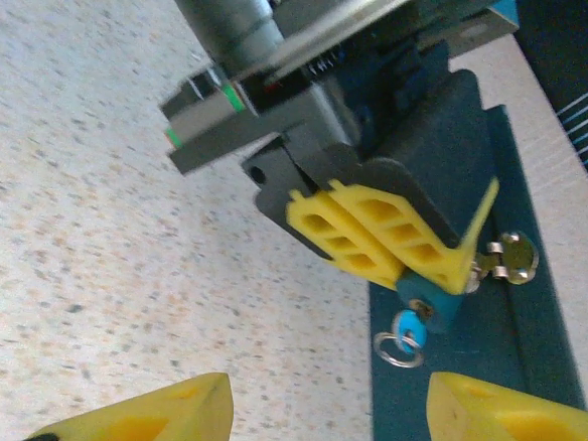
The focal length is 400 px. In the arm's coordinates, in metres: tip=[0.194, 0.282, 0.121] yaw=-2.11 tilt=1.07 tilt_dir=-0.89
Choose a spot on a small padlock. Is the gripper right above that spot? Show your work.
Small padlock: pixel (432, 296)
Spot straight below the gripper: (197, 426)
Error right in the picture: about 0.043 m
Error up in the picture: about 0.034 m
Picture right, in the arm's axes = (cos(yaw), sin(yaw)) = (cos(-2.11), sin(-2.11)) = (-0.513, -0.858)
Picture up, in the arm's axes = (-sin(yaw), cos(yaw)) = (0.858, -0.513)
Move = error right * picture right + error up * picture up = 0.043 * (-0.513, -0.858) + 0.034 * (0.858, -0.513) = (0.007, -0.054) m
Goal = tip + move = (0.194, 0.282) + (0.007, -0.054) = (0.201, 0.228) m
Length of the move = sqrt(0.007^2 + (-0.054)^2) = 0.054 m
Lined up (within 0.02 m)? 0.054 >= 0.02, so no
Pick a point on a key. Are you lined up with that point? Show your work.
Key: pixel (408, 326)
Spot straight below the gripper: (197, 426)
Error right in the picture: about 0.042 m
Error up in the picture: about 0.026 m
Picture right, in the arm's axes = (cos(yaw), sin(yaw)) = (cos(-2.11), sin(-2.11)) = (-0.513, -0.858)
Picture up, in the arm's axes = (-sin(yaw), cos(yaw)) = (0.858, -0.513)
Move = error right * picture right + error up * picture up = 0.042 * (-0.513, -0.858) + 0.026 * (0.858, -0.513) = (0.001, -0.049) m
Goal = tip + move = (0.194, 0.282) + (0.001, -0.049) = (0.195, 0.233) m
Length of the move = sqrt(0.001^2 + (-0.049)^2) = 0.049 m
Lined up (within 0.02 m)? 0.049 >= 0.02, so no
